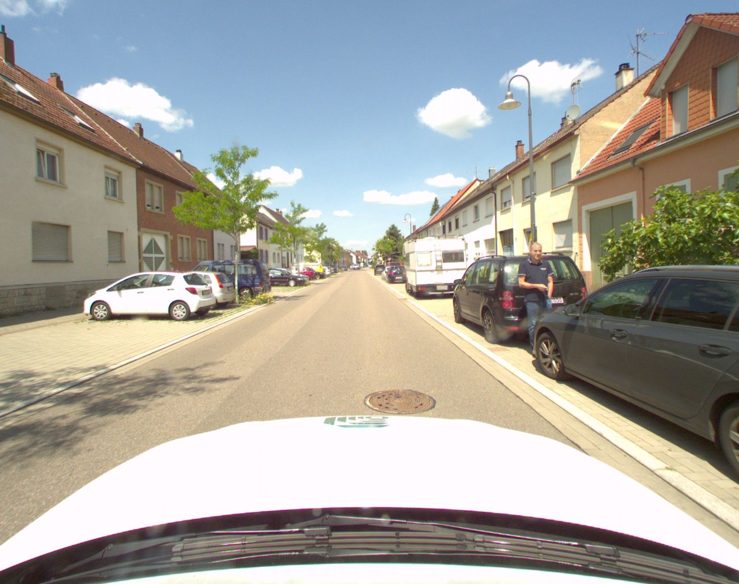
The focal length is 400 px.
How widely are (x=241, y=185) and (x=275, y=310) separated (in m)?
6.26

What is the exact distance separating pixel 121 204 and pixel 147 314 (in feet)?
35.8

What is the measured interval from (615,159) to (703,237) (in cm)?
851

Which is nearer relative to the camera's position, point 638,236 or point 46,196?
point 638,236

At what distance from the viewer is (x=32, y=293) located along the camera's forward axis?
13.9m

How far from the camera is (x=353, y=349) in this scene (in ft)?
24.2

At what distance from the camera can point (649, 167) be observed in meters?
12.7

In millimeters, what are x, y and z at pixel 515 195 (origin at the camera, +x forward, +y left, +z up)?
(23483, -8513, 5617)

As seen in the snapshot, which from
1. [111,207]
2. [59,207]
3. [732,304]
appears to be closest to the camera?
[732,304]

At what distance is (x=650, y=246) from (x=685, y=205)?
958 mm

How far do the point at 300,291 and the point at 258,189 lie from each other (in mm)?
10457

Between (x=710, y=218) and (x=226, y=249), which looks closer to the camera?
(x=710, y=218)

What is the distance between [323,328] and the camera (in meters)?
9.91

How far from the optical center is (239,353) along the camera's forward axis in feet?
23.9

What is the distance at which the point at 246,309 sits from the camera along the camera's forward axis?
15177 mm

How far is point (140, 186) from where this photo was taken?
70.0 feet

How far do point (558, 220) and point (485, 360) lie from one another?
14670mm

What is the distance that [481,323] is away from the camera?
27.4 ft

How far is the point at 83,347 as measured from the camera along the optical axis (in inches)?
315

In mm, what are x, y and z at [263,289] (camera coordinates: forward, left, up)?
(17971, 4875, 144)

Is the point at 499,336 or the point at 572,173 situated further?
the point at 572,173

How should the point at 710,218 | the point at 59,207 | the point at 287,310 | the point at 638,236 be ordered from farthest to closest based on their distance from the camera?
the point at 59,207, the point at 287,310, the point at 638,236, the point at 710,218

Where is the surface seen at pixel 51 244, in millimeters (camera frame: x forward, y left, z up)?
(14947, 12544, 1830)
